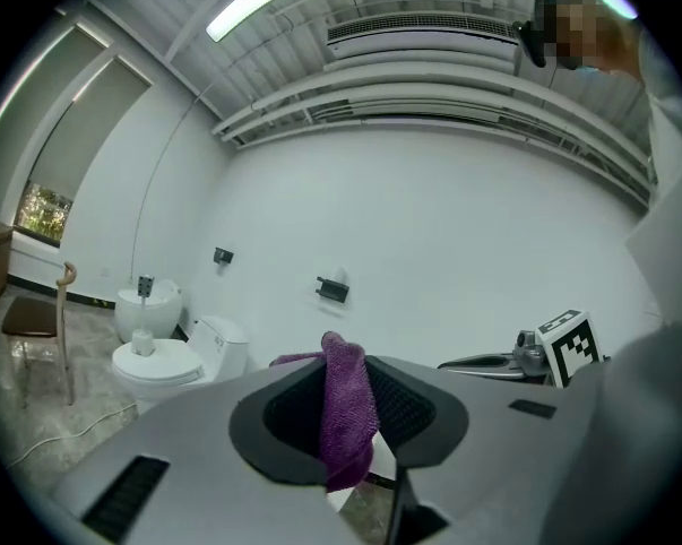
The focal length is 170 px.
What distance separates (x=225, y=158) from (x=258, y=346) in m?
2.565

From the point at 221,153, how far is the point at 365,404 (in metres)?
3.042

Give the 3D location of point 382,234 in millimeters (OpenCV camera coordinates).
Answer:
(243, -222, 965)

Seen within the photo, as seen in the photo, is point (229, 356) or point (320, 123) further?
point (320, 123)

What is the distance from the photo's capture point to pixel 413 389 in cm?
6.6

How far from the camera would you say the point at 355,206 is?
1.075 m

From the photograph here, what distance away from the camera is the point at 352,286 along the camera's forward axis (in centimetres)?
95.5

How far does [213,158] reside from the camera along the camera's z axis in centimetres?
179.4

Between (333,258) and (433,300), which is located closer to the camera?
(433,300)

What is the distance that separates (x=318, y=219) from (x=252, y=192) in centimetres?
94.2

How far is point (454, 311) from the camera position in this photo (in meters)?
0.740

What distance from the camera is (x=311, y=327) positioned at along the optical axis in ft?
3.225

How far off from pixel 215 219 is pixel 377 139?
1881 mm

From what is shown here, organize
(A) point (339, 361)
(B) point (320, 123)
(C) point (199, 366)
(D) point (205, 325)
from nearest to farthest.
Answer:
1. (A) point (339, 361)
2. (C) point (199, 366)
3. (D) point (205, 325)
4. (B) point (320, 123)

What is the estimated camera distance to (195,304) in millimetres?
1497

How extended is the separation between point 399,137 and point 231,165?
223.1 cm

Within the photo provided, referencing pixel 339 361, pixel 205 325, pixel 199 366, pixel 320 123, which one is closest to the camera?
pixel 339 361

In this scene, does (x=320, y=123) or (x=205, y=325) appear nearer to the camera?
(x=205, y=325)

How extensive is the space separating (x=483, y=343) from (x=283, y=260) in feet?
4.255

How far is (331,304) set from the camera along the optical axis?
0.972m

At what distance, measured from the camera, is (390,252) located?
92.4cm

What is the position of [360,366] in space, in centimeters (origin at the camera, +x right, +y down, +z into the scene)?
(1.2, 6.3, 10.4)

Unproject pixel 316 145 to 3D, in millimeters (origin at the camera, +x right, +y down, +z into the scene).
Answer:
(-243, -1206, 1399)
